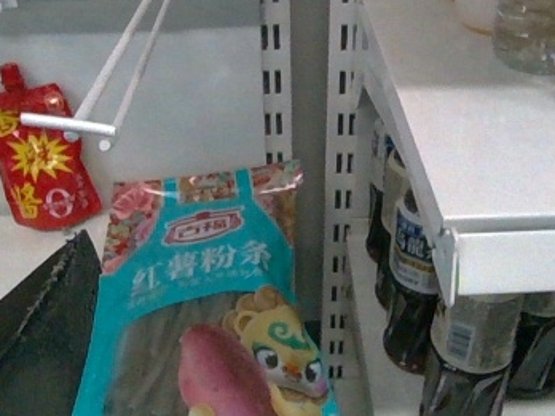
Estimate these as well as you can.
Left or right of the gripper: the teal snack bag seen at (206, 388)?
left

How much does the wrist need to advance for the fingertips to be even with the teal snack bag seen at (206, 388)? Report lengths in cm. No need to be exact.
21cm

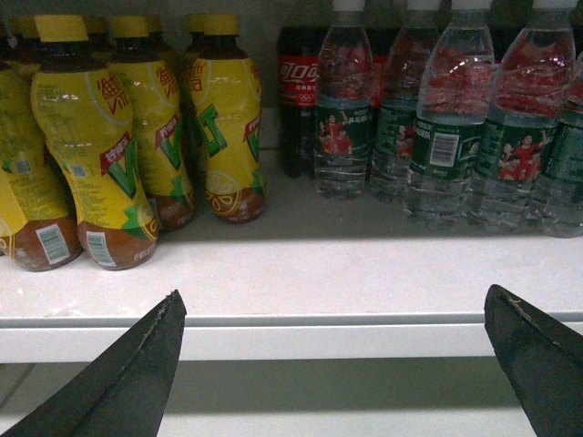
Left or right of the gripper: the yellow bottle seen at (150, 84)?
left

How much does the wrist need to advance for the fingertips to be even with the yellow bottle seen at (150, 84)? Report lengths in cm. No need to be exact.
26cm

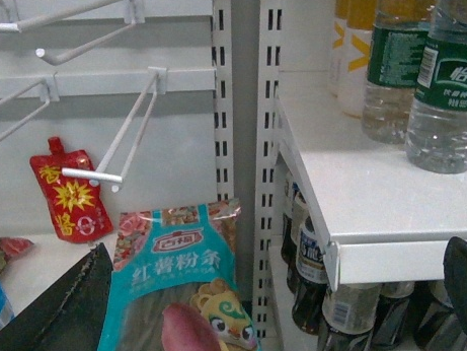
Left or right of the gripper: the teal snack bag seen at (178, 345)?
left

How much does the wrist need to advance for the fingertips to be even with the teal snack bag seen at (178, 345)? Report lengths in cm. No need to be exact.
21cm

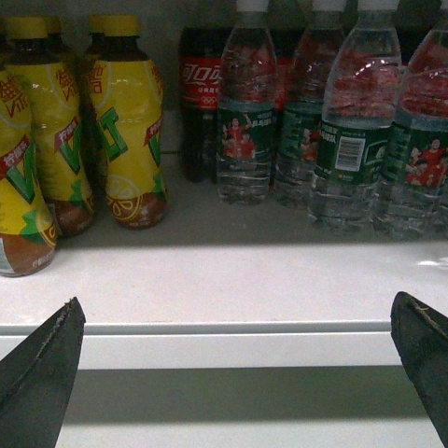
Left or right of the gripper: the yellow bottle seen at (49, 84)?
left

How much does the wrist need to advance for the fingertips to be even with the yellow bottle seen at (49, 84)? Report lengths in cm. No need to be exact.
26cm

